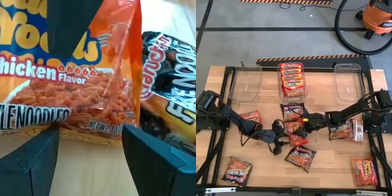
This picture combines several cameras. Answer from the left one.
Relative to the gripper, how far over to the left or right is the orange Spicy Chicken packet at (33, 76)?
Left: 3.0 cm.
